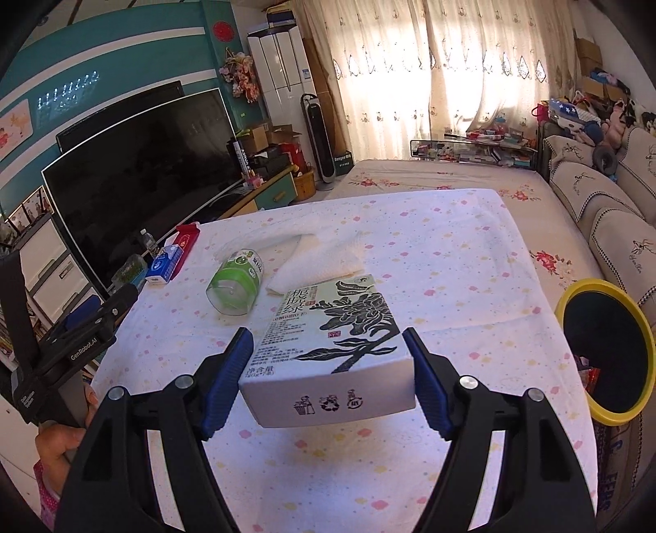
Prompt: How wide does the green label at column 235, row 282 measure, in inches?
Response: It's about 2.1 in across.

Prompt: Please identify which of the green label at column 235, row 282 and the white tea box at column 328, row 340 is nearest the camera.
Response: The white tea box sits closer.

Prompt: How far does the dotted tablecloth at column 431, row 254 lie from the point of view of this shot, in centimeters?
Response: About 28.3 cm.

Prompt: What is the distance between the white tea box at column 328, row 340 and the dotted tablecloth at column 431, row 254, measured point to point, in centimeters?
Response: roughly 22.1 cm

